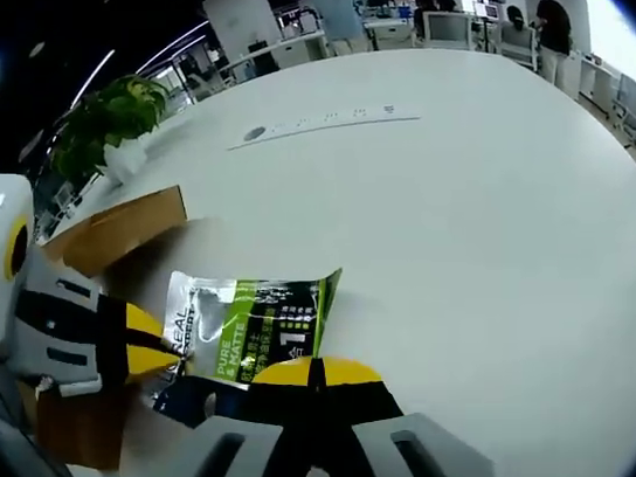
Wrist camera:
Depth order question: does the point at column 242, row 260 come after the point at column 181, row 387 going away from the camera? Yes.
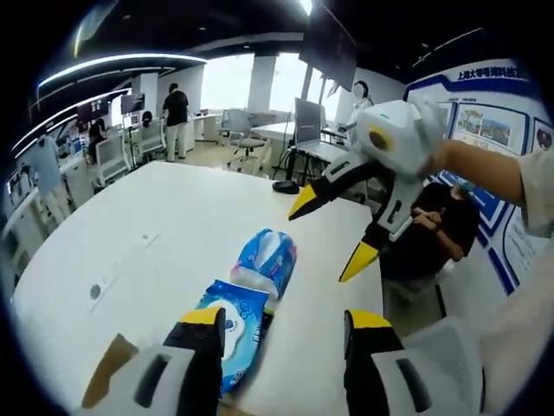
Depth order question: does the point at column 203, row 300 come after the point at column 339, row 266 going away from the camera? No.
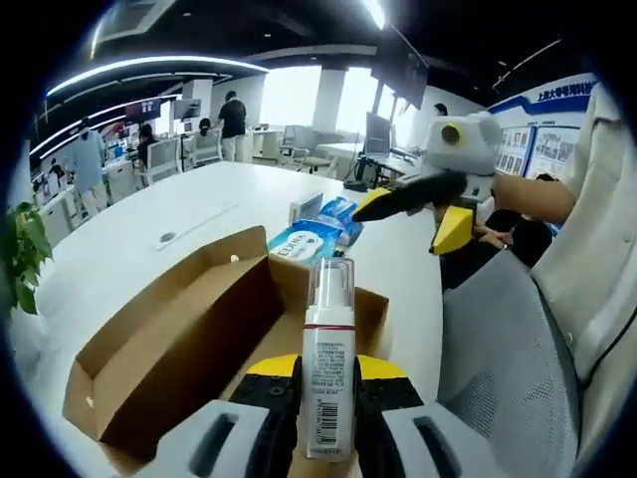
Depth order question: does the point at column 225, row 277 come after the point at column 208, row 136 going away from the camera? No.
